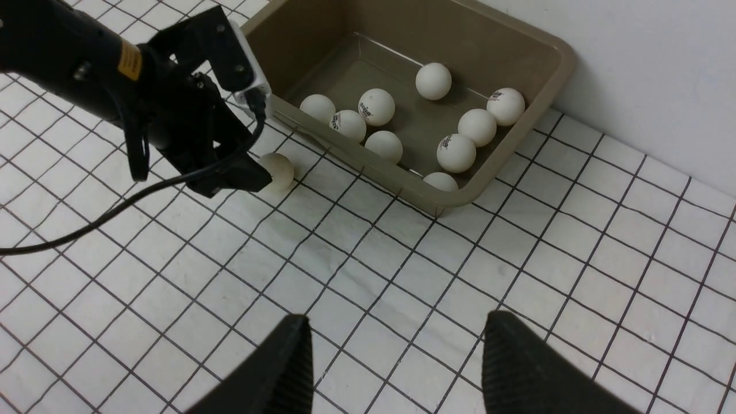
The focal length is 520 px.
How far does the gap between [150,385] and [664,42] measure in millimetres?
543

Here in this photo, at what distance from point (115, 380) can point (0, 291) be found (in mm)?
161

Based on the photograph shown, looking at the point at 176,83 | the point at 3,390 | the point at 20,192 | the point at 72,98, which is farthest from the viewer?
the point at 20,192

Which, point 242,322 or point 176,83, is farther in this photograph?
point 242,322

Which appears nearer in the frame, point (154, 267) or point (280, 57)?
point (154, 267)

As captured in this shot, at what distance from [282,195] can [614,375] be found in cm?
35.8

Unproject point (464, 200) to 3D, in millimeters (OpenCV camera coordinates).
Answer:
(71, -13, 436)

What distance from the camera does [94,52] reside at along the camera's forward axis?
12.46 inches

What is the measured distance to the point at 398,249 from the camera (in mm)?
517

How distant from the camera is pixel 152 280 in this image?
20.08 inches

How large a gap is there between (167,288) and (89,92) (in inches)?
9.18

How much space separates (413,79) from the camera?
0.622 m

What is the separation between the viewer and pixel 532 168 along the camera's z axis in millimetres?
559

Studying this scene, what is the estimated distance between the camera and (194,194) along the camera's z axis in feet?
1.832

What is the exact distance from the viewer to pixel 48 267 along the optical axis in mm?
521

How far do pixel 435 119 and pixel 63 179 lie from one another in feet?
1.364

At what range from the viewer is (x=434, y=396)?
1.462 ft

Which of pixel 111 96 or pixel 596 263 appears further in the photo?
pixel 596 263

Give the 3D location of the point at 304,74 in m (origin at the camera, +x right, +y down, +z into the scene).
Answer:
(-0.089, -0.169, 0.621)

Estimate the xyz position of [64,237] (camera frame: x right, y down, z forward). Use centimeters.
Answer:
(-29.6, 1.9, 49.2)

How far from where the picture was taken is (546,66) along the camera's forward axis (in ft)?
1.745

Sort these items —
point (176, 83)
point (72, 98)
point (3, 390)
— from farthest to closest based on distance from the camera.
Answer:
point (3, 390), point (176, 83), point (72, 98)

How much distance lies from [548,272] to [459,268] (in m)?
0.084
